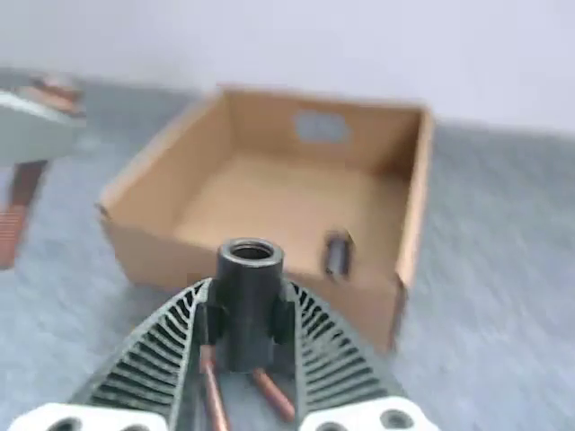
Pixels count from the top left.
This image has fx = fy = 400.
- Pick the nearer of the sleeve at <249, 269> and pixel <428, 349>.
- The sleeve at <249, 269>
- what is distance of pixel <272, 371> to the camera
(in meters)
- 0.226 m
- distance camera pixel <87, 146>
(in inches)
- 16.6 in
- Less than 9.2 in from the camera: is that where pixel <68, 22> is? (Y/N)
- N
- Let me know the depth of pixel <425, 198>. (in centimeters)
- 34.5 cm
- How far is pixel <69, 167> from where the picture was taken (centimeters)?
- 39.5 cm
